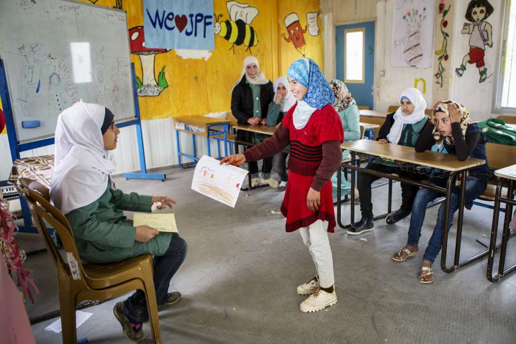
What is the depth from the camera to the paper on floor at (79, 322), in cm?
228.4
